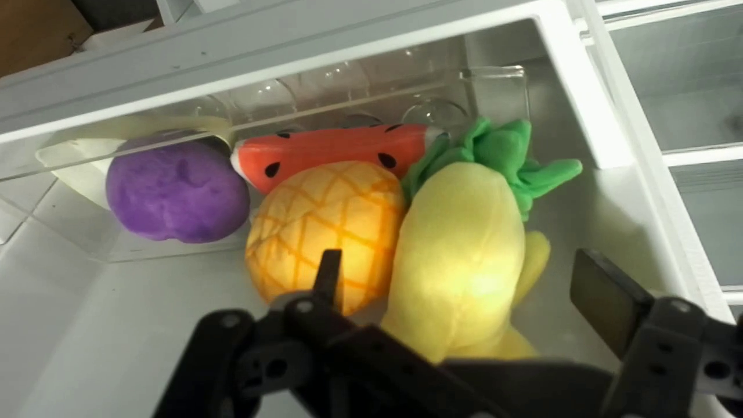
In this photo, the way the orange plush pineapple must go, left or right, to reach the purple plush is left.
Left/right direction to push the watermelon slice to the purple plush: left.
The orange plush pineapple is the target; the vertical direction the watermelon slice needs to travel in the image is down.
